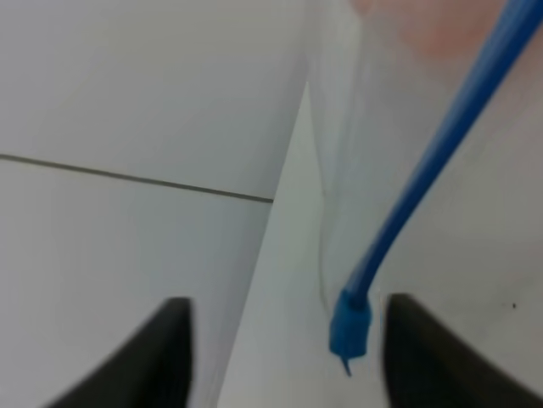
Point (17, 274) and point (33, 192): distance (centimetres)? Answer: 6.1 cm
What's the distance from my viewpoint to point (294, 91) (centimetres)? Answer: 30.3 cm
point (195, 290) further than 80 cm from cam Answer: no
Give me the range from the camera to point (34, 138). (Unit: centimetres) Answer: 29.5 cm
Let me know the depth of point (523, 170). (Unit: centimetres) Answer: 20.2 cm
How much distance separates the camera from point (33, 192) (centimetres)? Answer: 31.2 cm
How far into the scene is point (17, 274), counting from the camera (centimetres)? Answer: 33.5 cm
